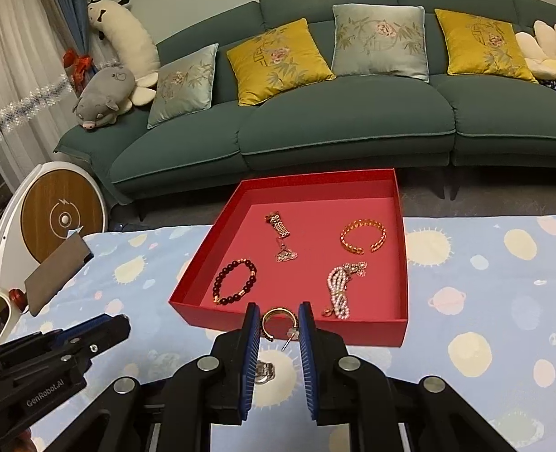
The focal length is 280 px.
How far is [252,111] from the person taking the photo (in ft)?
3.361

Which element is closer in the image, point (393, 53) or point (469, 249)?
point (469, 249)

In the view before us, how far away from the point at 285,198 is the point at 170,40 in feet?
5.205

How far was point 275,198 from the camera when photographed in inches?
17.61

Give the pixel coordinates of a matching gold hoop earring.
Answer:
(276, 322)

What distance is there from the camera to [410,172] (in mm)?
1074

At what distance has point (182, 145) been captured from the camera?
3.230 ft

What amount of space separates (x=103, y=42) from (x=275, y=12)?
129.4 cm

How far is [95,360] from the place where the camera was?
0.953 ft

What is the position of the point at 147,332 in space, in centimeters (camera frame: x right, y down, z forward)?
(-17.0, 13.6, 31.4)

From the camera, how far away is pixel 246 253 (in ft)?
1.249

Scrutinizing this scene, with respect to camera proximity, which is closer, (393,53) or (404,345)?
(404,345)

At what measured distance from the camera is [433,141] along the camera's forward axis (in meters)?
0.716

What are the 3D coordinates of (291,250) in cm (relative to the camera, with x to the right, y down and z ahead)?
(1.8, 3.2, 36.1)

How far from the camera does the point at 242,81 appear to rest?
3.665ft

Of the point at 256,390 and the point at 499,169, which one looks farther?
the point at 499,169

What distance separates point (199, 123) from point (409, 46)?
912mm

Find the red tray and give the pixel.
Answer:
(369, 333)

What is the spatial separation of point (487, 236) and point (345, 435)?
28.2 cm
